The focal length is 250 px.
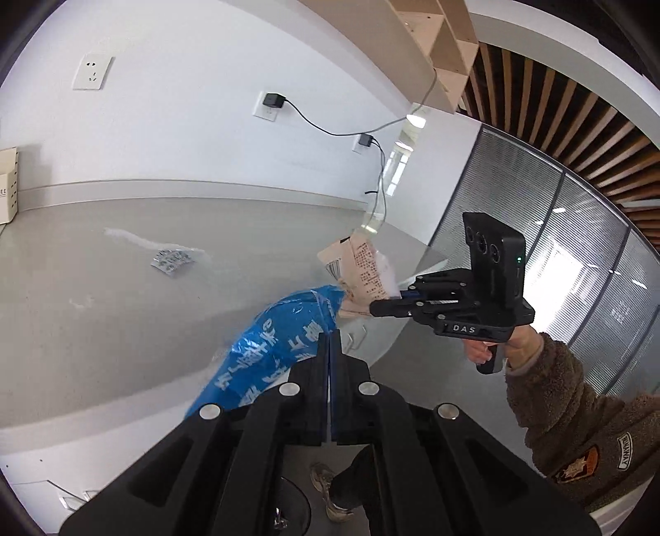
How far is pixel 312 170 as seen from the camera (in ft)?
3.219

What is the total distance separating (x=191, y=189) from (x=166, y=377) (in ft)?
2.031

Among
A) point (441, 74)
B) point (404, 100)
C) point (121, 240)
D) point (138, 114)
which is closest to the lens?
point (121, 240)

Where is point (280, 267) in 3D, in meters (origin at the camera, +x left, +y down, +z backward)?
(0.074, -0.009, -0.392)

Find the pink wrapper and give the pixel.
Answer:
(363, 271)

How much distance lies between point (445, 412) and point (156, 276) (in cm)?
31.4

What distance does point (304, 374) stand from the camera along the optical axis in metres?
0.093

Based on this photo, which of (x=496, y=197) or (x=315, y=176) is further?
(x=496, y=197)

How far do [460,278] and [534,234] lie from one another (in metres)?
2.507

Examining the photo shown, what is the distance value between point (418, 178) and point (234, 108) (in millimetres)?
2193

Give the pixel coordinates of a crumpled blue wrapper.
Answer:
(268, 354)

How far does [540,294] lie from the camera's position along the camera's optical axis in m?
1.863

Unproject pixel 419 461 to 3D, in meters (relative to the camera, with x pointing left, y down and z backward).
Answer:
(-0.023, 0.047, -0.047)

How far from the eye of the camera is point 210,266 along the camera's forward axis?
0.319m

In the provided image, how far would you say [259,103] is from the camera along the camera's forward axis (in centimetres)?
63.1

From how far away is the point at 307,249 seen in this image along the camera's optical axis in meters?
0.511

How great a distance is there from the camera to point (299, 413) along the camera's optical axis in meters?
0.074

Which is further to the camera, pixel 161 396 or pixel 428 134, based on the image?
pixel 428 134

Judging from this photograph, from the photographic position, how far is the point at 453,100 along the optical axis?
0.979m

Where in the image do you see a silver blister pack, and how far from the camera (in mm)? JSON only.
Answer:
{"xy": [173, 260], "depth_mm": 299}

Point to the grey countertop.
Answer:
(103, 322)
